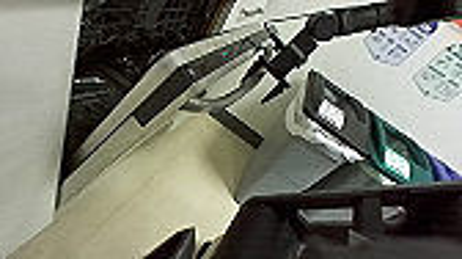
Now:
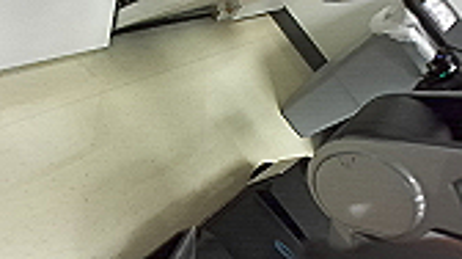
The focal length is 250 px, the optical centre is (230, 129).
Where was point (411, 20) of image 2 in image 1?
[314, 127]
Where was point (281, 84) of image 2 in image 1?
[229, 170]
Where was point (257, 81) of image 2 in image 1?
[206, 176]
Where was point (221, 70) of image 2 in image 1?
[170, 178]
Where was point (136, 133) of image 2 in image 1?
out of view
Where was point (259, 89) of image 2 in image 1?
[210, 184]
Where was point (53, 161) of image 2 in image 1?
out of view
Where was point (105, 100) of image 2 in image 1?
out of view
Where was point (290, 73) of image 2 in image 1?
[233, 156]
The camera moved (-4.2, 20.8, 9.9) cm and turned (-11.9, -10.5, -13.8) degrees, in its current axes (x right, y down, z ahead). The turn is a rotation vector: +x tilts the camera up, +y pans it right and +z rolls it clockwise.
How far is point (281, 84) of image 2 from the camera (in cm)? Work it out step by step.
In image 1: (229, 170)
Lens distortion: small
Without the rotation = (229, 170) rotated by (11.9, 10.5, 13.8) degrees = (271, 122)
Shift in y = 122 - 84 = 38 px
Pixels from centre = 122 - 129 = -7 px
Depth = (focal length * move down - pixels from centre * move ahead) / shift = (250 * 20.8 - (-7) * 9.9) / 38 = (5200 - (-69.3)) / 38 = 5269.3 / 38 = 138.7 cm
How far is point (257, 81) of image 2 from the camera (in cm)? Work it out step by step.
In image 1: (206, 176)
Lens distortion: small
Without the rotation = (206, 176) rotated by (11.9, 10.5, 13.8) degrees = (248, 122)
Shift in y = 122 - 81 = 41 px
Pixels from centre = 122 - 129 = -7 px
Depth = (focal length * move down - pixels from centre * move ahead) / shift = (250 * 20.8 - (-7) * 9.9) / 41 = (5200 - (-69.3)) / 41 = 5269.3 / 41 = 128.5 cm
